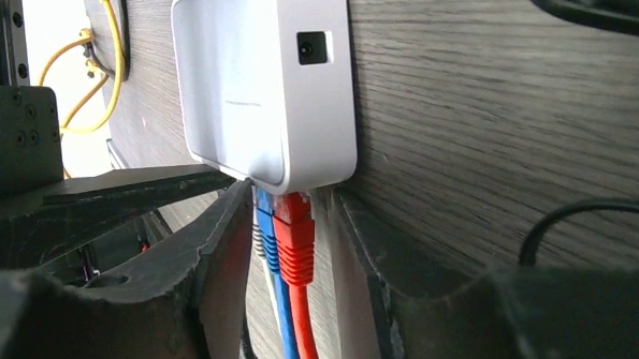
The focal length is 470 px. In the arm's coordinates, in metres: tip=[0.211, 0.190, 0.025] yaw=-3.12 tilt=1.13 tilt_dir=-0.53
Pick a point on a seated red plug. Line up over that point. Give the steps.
Seated red plug: at (296, 248)
Where the gripper would land: (287, 193)
Gap right in the picture ≈ 0.007 m
Gap up in the picture ≈ -0.018 m
Picture right, in the arm's axes = (cos(yaw), sin(yaw)) = (cos(-3.12), sin(-3.12)) = (-1.000, -0.022)
Picture up, in the arm's axes = (-sin(yaw), cos(yaw)) = (0.022, -1.000)
Move = gap right · picture right + gap up · picture up = 0.007 · (-1.000, -0.022) + (-0.018) · (0.022, -1.000) = (-0.007, 0.018) m
Target = tip + move = (0.211, 0.190) + (-0.007, 0.018) = (0.204, 0.208) m
Distance to move = √((-0.007)² + 0.018²) = 0.019 m
Lined up before the move (within 0.02 m)? 0.019 < 0.02, so yes
